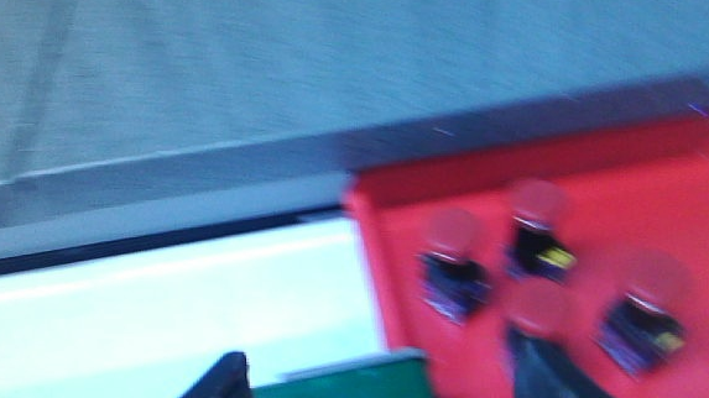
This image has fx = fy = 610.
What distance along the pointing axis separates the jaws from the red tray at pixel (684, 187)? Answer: 14.7 inches.
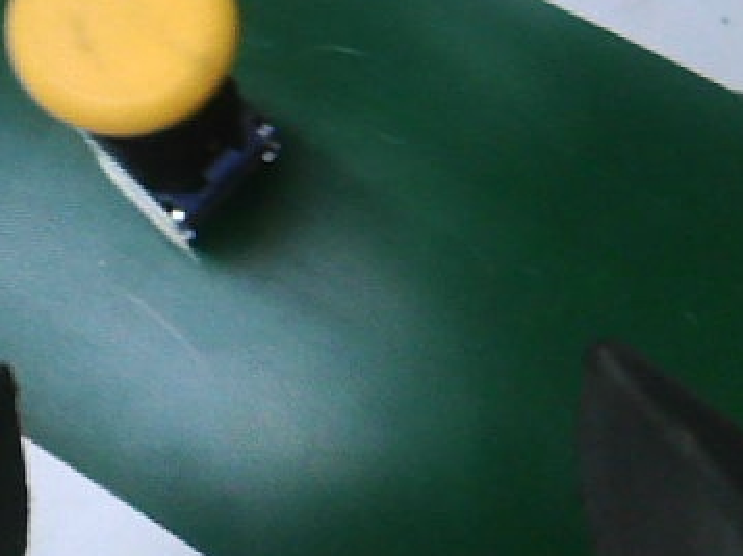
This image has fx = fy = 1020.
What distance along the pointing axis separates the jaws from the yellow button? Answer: 2.0 inches.
